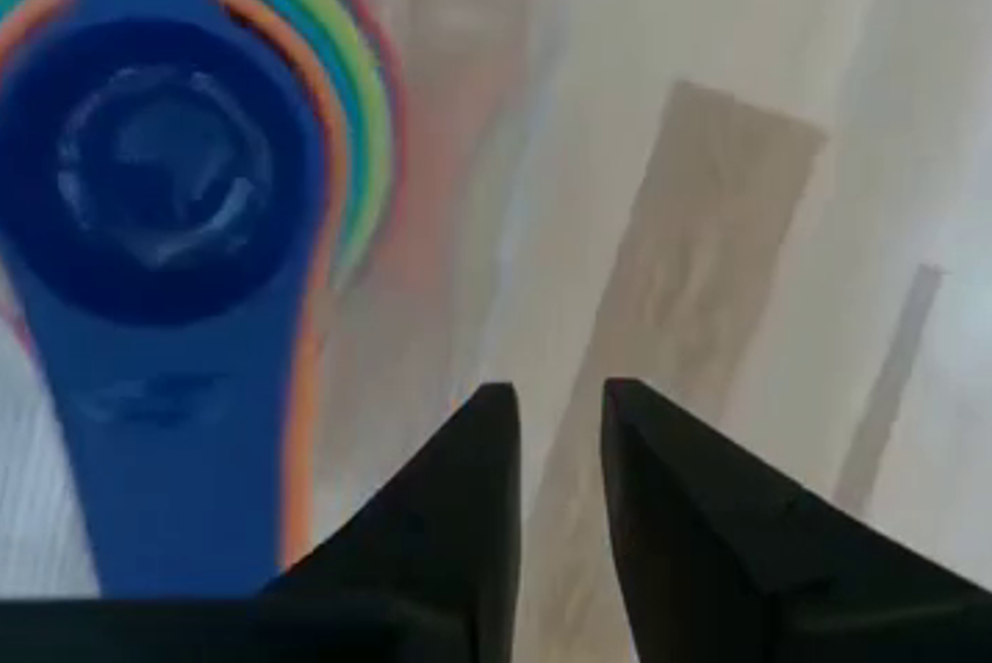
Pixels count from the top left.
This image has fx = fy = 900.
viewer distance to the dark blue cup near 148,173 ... 0.151 m
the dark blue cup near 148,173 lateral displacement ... Left 0.066 m
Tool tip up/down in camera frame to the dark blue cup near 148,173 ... Up
